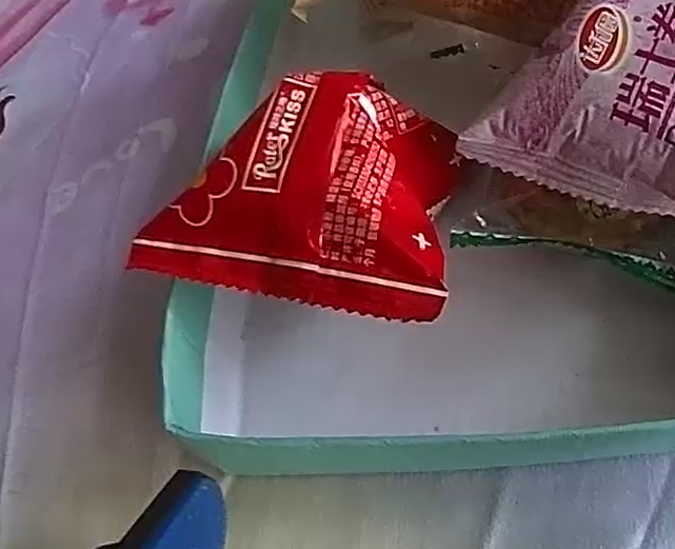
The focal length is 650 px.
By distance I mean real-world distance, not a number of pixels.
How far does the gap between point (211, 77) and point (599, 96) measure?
0.17 m

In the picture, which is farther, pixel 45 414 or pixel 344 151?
pixel 45 414

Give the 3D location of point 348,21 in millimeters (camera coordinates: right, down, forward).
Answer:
(1, -95, 233)

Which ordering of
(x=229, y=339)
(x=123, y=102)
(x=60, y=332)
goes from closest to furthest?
(x=229, y=339)
(x=60, y=332)
(x=123, y=102)

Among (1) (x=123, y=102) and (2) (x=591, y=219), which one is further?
(1) (x=123, y=102)

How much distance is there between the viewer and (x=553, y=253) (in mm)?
164

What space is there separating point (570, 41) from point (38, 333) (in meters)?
0.18

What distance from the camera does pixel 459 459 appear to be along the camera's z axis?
0.424ft

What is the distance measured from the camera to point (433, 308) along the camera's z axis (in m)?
0.12

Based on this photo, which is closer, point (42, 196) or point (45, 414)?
point (45, 414)

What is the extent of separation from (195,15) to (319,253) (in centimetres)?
19.5

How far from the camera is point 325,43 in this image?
0.23 m

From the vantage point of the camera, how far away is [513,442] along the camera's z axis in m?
0.12

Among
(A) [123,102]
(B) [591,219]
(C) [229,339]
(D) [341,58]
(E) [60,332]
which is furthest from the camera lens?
(A) [123,102]

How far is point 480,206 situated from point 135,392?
0.11 m

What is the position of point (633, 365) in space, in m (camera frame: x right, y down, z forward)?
(0.070, 0.022, 0.143)

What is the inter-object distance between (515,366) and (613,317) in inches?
1.10

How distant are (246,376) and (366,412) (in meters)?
0.04

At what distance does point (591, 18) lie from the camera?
0.420ft

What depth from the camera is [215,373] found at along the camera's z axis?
16.3 centimetres

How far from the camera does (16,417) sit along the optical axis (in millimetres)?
185

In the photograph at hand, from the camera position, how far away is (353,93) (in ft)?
0.47

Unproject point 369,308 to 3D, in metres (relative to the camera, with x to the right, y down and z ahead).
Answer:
(0.006, 0.007, 0.128)
